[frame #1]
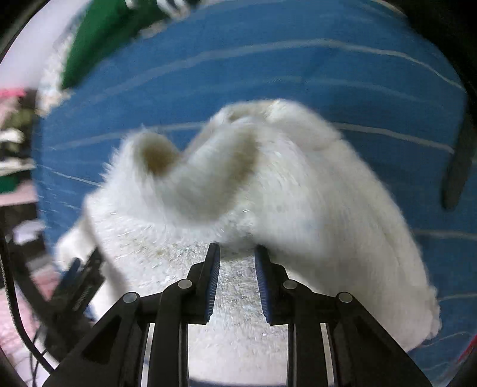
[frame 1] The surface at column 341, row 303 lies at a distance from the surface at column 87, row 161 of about 12.0 inches.
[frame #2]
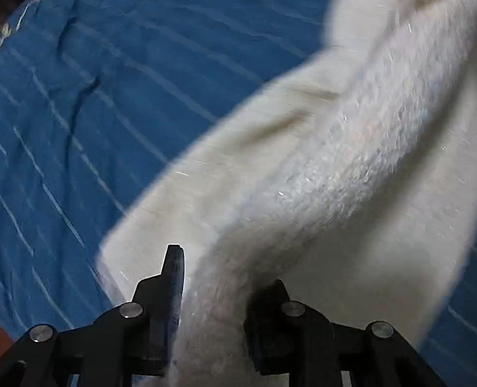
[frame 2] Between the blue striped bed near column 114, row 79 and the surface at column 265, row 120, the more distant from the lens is the blue striped bed near column 114, row 79.
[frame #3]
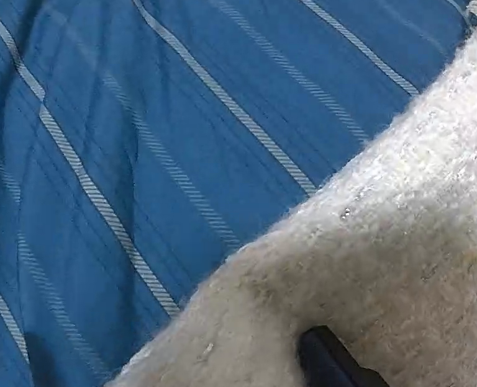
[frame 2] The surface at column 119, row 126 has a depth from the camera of 11.6 inches.
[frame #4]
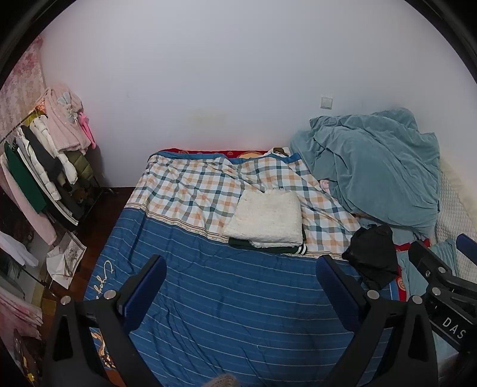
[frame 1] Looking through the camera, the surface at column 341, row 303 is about 2.4 inches away.
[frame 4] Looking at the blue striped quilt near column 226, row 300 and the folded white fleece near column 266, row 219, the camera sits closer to the blue striped quilt.
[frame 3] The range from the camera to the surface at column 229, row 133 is 5.3 inches.
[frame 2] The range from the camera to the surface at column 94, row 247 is 10.0 inches.
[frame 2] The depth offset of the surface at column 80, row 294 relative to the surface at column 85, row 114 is -2.9 inches.
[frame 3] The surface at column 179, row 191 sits 5.1 inches from the camera.
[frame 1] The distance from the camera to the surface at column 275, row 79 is 4.0 inches.
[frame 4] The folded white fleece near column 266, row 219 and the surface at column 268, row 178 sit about 13.3 inches from each other.
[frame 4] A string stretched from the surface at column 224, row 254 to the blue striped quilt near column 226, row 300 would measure 8.0 inches.
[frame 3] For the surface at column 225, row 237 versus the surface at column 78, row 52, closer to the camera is the surface at column 225, row 237.
